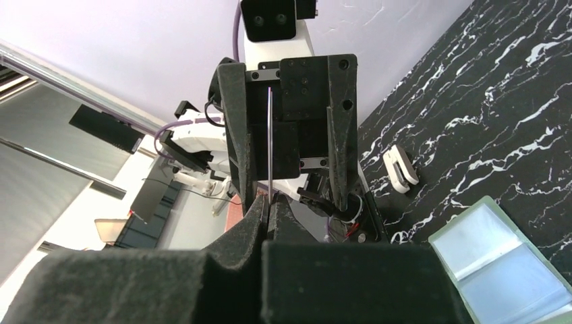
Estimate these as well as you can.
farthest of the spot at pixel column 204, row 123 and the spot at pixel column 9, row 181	spot at pixel column 9, row 181
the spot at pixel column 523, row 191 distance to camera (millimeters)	365
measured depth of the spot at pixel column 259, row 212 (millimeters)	110
